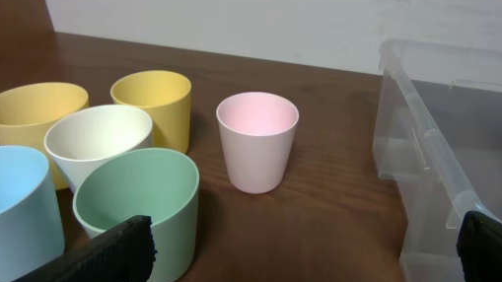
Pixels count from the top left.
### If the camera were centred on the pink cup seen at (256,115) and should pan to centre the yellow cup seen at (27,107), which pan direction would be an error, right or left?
Right.

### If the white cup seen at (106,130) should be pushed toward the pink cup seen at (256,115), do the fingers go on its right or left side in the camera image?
Left.

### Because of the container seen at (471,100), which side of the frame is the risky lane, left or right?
Right.

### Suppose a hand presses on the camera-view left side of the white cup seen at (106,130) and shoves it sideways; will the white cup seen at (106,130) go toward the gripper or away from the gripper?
Toward the gripper.

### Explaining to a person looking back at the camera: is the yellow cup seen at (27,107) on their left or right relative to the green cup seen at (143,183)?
Right.

